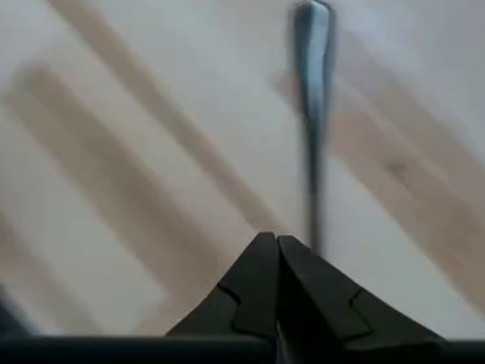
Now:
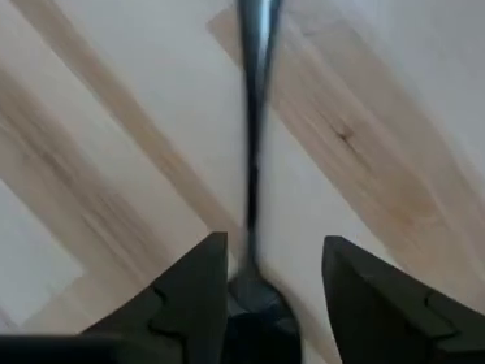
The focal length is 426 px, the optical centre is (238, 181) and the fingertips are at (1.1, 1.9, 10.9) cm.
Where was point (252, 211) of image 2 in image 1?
[315, 238]
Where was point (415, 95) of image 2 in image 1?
[454, 129]
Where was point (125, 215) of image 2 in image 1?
[204, 245]
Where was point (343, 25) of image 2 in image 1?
[384, 73]
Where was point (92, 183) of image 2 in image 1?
[177, 219]
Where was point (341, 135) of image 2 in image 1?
[390, 167]
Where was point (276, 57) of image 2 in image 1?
[331, 107]
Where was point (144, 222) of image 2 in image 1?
[221, 252]
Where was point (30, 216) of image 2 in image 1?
[124, 248]
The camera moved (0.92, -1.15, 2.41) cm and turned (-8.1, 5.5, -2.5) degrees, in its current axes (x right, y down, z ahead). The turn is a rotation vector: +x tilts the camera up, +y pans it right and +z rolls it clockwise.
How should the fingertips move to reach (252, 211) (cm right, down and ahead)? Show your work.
In image 1: (315, 238)
Lens distortion: small
Corrected for the turn = (315, 238) rotated by (8.1, -5.5, 2.5) degrees = (272, 179)
Shift in y = 179 − 211 = -32 px
Pixels from centre = 179 − 181 = -2 px
Depth = (focal length × move down − pixels from centre × move ahead) ÷ shift = (426 × (-1.15) − (-2) × 2.41) ÷ (-32) = (-489.9 − (-4.82)) ÷ (-32) = -485.08 ÷ (-32) = 15.2 cm
Right of the camera = (x − centre x) × depth ÷ focal length = (252 − 238) × 15.2 ÷ 426 = 0.5 cm
Down from the camera = (y − centre y) × depth ÷ focal length = (211 − 181) × 15.2 ÷ 426 = 1.1 cm
From the fingertips = (right, down, depth) − fingertips = (0.5, 1.1, 15.2) − (1.1, 1.9, 10.9) = (-0.6, -0.8, 4.3) cm
Between the fingers? no
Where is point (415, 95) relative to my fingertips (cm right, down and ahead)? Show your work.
In image 1: (454, 129)
Lens distortion: small
Corrected for the turn = (454, 129) rotated by (8.1, -5.5, 2.5) degrees = (413, 79)
Shift in y = 79 − 95 = -16 px
Pixels from centre = 79 − 181 = -102 px
Depth = (focal length × move down − pixels from centre × move ahead) ÷ shift = (426 × (-1.15) − (-102) × 2.41) ÷ (-16) = (-489.9 − (-245.82)) ÷ (-16) = -244.08 ÷ (-16) = 15.3 cm
Right of the camera = (x − centre x) × depth ÷ focal length = (415 − 238) × 15.3 ÷ 426 = 6.4 cm
Down from the camera = (y − centre y) × depth ÷ focal length = (95 − 181) × 15.3 ÷ 426 = -3.1 cm
From the fingertips = (right, down, depth) − fingertips = (6.4, -3.1, 15.3) − (1.1, 1.9, 10.9) = (5.3, -5.0, 4.4) cm
Between the fingers? no
